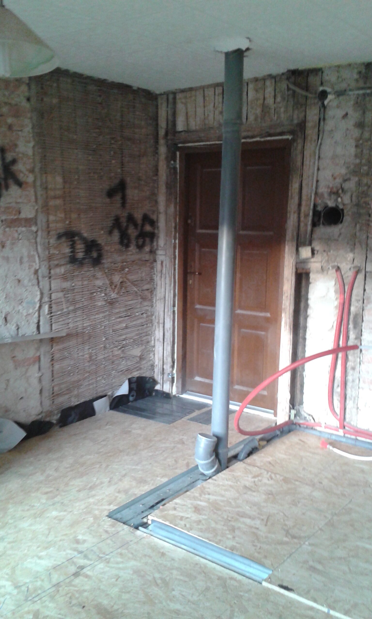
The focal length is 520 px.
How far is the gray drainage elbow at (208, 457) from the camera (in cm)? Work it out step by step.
Edge pixels: (204, 433), (208, 477)
True span ≈ 26.9 cm
Apparent span = √((208 − 204)² + (477 − 433)²) = 44 px
Depth = focal length × true span / apparent span = 520 × 26.9 / 44 = 317.9 cm
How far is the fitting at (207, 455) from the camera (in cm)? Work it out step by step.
Edge pixels: (204, 433), (208, 477)
True span ≈ 27.1 cm
Apparent span = √((208 − 204)² + (477 − 433)²) = 44 px
Depth = focal length × true span / apparent span = 520 × 27.1 / 44 = 320.3 cm
